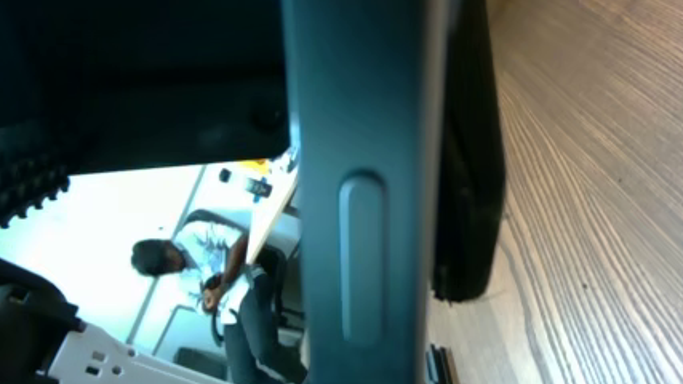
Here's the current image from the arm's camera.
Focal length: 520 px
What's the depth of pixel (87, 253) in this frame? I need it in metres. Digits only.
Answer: 2.91
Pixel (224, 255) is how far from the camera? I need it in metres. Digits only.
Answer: 2.65
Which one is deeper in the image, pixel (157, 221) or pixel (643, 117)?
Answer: pixel (157, 221)
